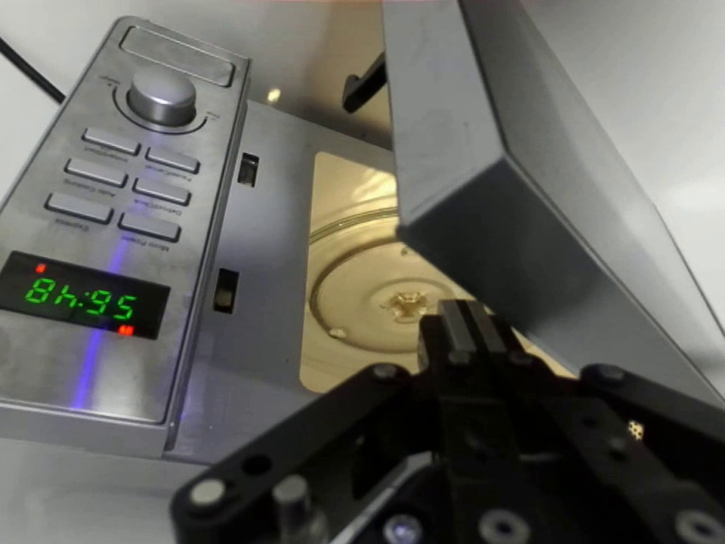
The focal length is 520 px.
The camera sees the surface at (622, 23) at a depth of 32.3 cm.
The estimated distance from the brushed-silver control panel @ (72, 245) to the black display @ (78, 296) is 2.3 cm.
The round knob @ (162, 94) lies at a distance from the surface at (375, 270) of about 23.0 cm.
